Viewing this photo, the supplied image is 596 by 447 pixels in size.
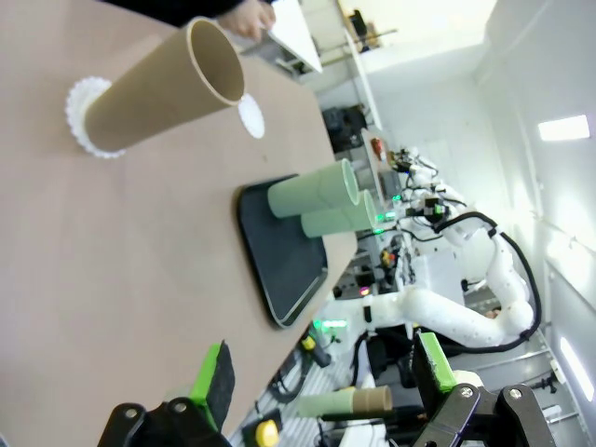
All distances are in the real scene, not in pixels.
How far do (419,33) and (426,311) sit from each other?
4332 millimetres

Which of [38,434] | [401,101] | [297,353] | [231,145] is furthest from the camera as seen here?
[401,101]

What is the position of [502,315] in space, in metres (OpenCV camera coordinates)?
(0.639, 0.268, 0.908)

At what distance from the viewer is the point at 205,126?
1.644 feet

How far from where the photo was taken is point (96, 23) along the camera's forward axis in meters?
0.311

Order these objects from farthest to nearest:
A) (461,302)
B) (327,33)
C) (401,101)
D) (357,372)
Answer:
1. (401,101)
2. (327,33)
3. (461,302)
4. (357,372)

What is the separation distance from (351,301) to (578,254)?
9.521ft

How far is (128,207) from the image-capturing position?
13.29 inches

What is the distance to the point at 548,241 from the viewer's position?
318.6cm

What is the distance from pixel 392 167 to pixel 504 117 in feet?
7.982

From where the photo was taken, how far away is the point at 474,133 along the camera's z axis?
4.410 m

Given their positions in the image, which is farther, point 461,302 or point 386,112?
point 386,112

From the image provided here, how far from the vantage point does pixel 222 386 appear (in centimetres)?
10.9

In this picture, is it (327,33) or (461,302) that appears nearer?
(461,302)

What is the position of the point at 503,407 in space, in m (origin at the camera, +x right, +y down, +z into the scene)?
(0.062, 0.054, 0.079)

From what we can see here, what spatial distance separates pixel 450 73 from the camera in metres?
4.069

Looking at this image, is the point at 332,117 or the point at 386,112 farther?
the point at 386,112

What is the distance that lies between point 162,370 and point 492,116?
16.850ft

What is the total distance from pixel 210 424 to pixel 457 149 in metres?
5.220

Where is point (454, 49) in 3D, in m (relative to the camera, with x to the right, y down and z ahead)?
(1.847, -2.106, 3.319)

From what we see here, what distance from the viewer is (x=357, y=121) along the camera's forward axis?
3420 mm

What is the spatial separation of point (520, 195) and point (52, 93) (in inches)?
191.01

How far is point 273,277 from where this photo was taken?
60.2 centimetres
